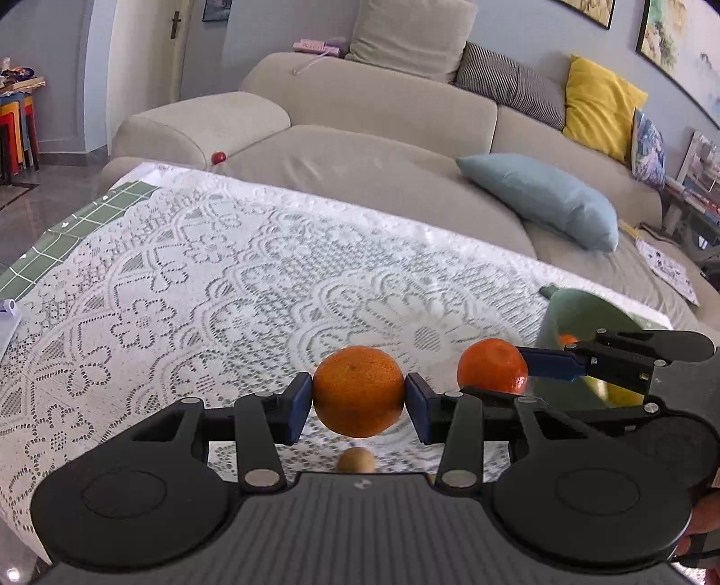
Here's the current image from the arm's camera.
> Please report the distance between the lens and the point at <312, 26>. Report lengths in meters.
1.067
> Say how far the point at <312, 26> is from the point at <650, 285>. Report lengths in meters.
1.561
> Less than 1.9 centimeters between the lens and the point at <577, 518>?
No.
